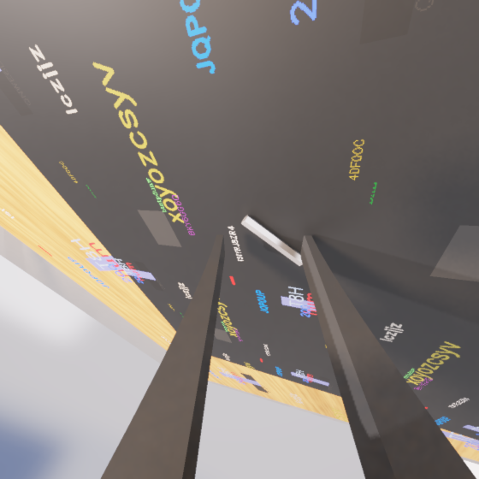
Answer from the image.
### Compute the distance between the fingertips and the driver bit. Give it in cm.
~0.8 cm

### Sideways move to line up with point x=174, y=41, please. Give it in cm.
4.2 cm to the left

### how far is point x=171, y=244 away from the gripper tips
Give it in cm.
~9.5 cm

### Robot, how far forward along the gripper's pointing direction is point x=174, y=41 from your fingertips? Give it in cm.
~0.7 cm

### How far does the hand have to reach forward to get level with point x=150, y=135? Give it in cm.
~2.2 cm

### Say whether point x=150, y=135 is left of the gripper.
yes

